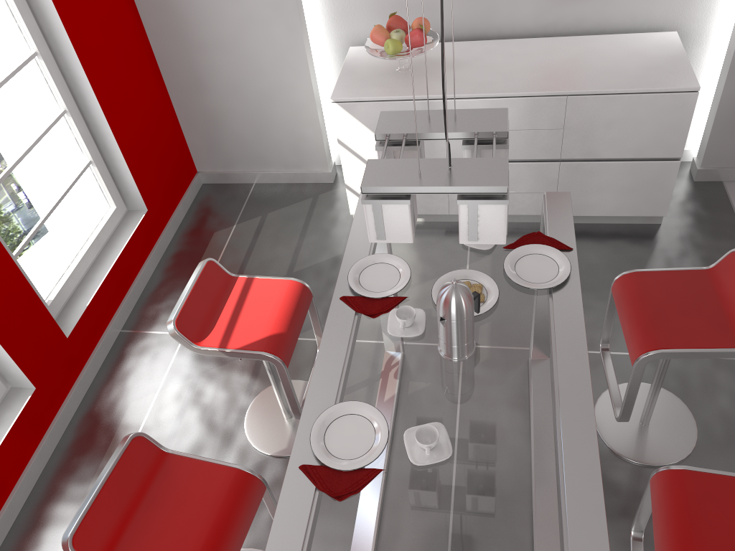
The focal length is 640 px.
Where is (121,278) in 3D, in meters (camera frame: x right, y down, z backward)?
(-1.38, 0.01, -3.57)

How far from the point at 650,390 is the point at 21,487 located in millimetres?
2736

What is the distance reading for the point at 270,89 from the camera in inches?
154

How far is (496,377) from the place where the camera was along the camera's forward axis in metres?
1.82

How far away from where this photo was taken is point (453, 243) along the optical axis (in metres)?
2.24

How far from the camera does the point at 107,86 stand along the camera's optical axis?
3.40 metres

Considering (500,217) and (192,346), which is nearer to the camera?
(500,217)

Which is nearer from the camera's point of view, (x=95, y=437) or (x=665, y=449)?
(x=665, y=449)

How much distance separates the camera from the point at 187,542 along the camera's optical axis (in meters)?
1.85

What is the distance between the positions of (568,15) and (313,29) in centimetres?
147

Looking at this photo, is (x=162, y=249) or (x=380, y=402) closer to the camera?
(x=380, y=402)

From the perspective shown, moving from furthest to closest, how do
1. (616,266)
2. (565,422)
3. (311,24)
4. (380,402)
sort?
(311,24), (616,266), (380,402), (565,422)

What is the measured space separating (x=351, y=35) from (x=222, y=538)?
295 cm

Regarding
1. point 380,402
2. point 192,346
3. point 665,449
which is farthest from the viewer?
point 665,449

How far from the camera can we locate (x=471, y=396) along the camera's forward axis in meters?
1.78

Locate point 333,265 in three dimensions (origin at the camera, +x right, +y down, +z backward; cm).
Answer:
(-20, -6, -372)

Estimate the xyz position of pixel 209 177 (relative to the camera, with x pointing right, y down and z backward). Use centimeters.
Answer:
(-110, -68, -445)

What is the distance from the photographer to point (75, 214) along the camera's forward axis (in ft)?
11.0

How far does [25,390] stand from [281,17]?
235cm

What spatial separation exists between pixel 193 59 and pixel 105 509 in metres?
2.81

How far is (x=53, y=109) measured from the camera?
3176 mm

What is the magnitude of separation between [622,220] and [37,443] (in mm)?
3271

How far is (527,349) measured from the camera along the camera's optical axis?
1.87 metres
